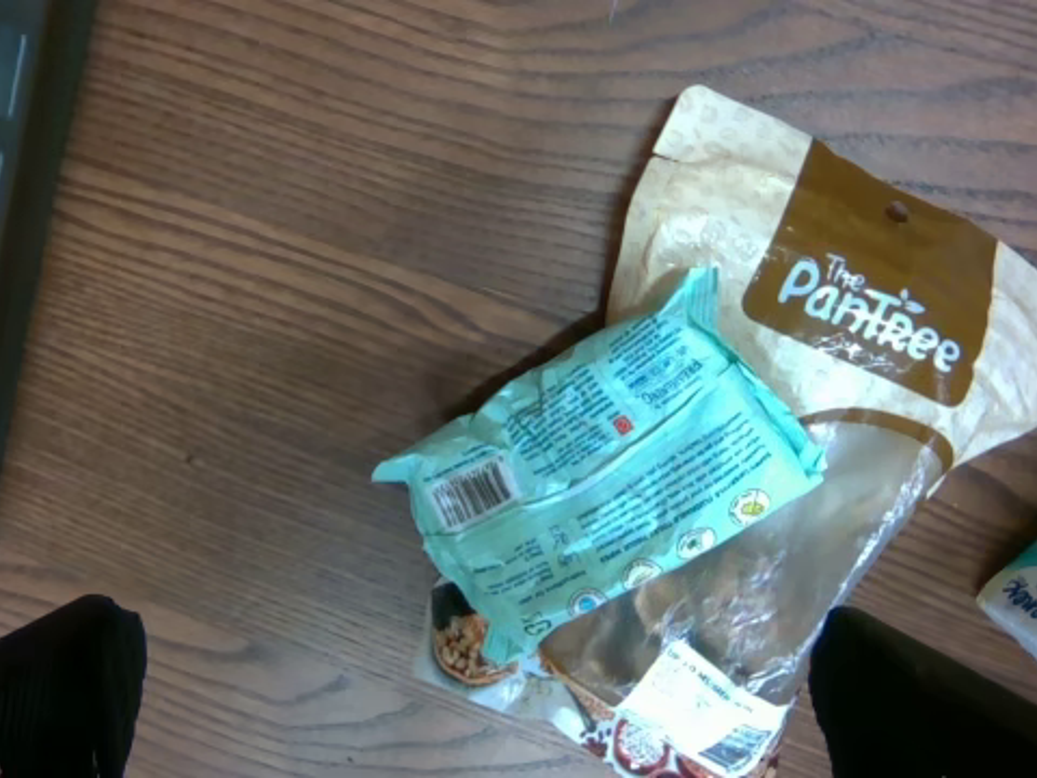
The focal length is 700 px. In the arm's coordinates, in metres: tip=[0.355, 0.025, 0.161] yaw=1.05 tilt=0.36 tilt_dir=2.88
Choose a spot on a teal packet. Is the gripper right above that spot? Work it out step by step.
Teal packet: at (631, 452)
Going straight down, the gripper lands at: (505, 449)
Offset right in the image ≈ 0.039 m
Offset up in the image ≈ 0.002 m
Image right, in the arm's axes = (cos(yaw), sin(yaw)) = (cos(1.05), sin(1.05)) = (0.498, 0.867)
Image up, in the arm's axes = (-sin(yaw), cos(yaw)) = (-0.867, 0.498)
Move = offset right × image right + offset up × image up = 0.039 × (0.498, 0.867) + 0.002 × (-0.867, 0.498) = (0.018, 0.035) m
Target = tip + move = (0.355, 0.025) + (0.018, 0.035) = (0.373, 0.060) m
Distance to move = √(0.018² + 0.035²) = 0.039 m
Lined up (within 0.02 m)? 0.039 ≥ 0.02, so no
